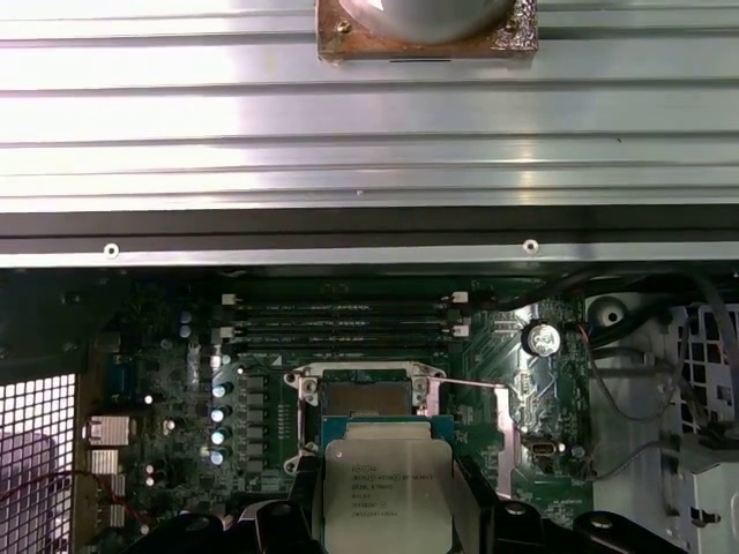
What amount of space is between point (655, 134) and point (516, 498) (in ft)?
0.893

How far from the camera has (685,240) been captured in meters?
0.146

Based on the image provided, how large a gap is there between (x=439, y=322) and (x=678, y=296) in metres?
0.164

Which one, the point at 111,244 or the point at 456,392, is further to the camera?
the point at 456,392

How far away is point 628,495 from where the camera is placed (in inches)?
11.69

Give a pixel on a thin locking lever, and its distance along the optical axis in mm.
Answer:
(472, 384), 290 mm

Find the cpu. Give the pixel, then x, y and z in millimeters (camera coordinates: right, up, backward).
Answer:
(386,491), at (5, -67, -145)

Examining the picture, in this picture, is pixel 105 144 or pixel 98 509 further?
pixel 105 144

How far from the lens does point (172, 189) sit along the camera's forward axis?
33.0cm

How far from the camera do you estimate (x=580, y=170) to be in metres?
0.327

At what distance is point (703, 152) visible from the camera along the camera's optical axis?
326 mm

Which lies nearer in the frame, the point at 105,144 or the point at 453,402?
the point at 453,402

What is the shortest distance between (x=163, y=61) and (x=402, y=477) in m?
0.339

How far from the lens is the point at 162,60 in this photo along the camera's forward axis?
336 millimetres

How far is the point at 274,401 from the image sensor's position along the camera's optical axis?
0.953 feet

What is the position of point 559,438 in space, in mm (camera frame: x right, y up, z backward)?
(120, -99, -287)

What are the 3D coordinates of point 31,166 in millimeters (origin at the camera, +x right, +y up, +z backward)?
(-249, 85, -332)

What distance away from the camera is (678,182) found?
1.066ft

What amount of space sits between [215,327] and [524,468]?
0.216 metres
